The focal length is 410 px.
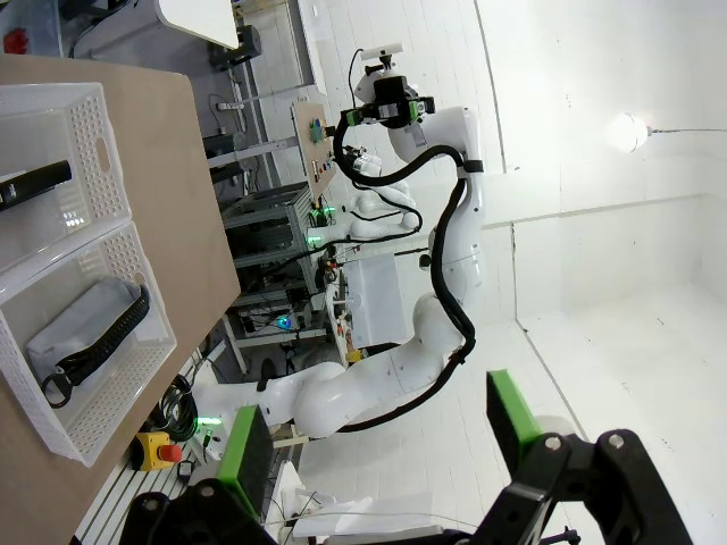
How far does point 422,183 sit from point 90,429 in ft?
11.698

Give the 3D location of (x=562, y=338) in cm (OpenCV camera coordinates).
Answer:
(188.0, 57.0, 360.4)

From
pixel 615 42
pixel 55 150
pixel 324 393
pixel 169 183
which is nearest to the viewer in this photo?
pixel 55 150

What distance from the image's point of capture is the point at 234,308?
2974 mm

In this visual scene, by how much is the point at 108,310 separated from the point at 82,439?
0.622ft

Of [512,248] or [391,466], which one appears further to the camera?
[512,248]

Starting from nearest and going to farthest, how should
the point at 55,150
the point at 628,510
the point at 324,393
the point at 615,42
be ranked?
the point at 628,510 → the point at 55,150 → the point at 324,393 → the point at 615,42

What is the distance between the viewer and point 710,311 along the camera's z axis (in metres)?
3.196

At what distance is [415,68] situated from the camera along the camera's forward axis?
3.469 meters

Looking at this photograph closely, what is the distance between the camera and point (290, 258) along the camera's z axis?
260.2 cm

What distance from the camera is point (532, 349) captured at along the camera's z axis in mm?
3601

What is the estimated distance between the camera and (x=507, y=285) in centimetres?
408.6

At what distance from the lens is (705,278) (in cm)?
354.6

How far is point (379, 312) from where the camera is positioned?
7.457ft

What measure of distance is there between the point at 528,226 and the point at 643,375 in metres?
1.823

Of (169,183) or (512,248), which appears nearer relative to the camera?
(169,183)

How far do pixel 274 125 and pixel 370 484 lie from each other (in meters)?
3.297

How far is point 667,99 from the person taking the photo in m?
3.187

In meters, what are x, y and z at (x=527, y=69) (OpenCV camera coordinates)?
(1.531, -1.976, 3.347)

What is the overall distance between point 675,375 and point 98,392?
12.089 feet

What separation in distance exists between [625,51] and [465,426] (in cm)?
387.5

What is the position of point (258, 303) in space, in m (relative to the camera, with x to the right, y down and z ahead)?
(-0.778, 0.180, 2.936)

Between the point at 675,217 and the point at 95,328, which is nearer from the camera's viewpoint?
the point at 95,328
